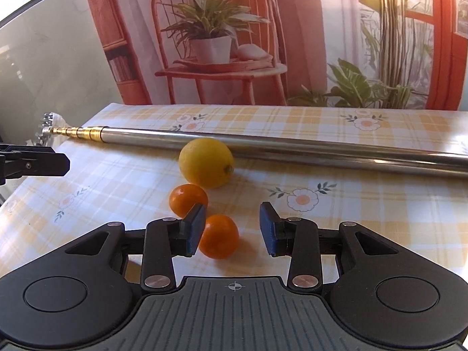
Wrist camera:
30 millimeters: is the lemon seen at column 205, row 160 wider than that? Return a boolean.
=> true
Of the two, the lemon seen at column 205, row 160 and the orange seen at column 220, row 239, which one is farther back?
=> The lemon.
